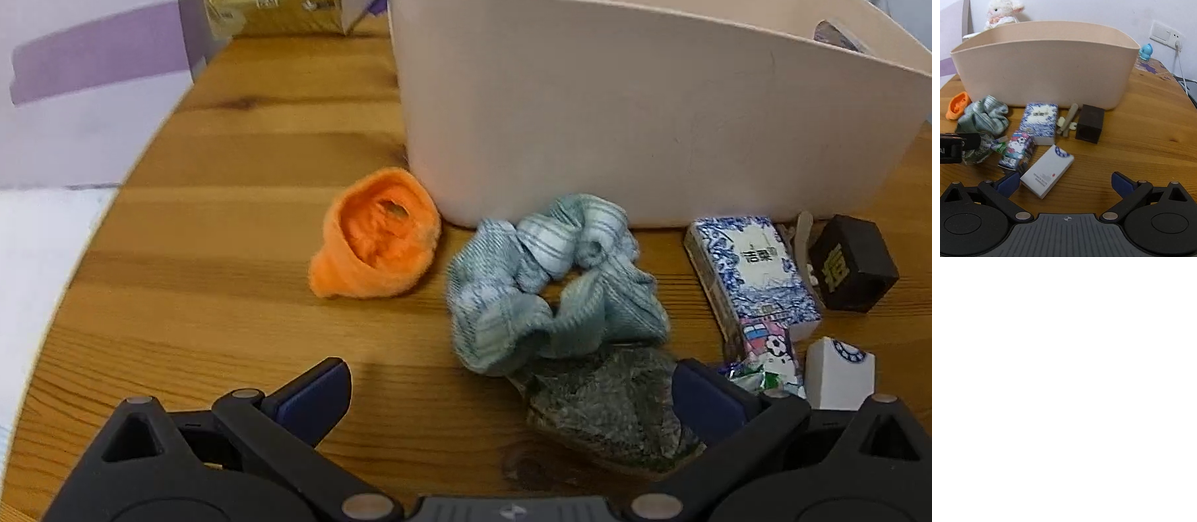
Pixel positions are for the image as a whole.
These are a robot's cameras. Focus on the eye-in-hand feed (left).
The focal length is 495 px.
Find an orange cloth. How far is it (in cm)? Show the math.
Position in the image: (374, 232)
Opposite edges: (359, 298), (402, 168)
Apparent size = sqrt((402 - 359)**2 + (298 - 168)**2) = 137 px
True size ~ 5.7 cm
Distance from the camera = focal length * true size / apparent size = 495 * 5.7 / 137 = 20.6 cm
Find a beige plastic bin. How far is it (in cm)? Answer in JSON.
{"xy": [644, 81], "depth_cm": 15.6}
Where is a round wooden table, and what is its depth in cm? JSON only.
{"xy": [249, 317], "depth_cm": 18.7}
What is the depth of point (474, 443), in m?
0.164
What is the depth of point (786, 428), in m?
0.078
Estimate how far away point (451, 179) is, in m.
0.196
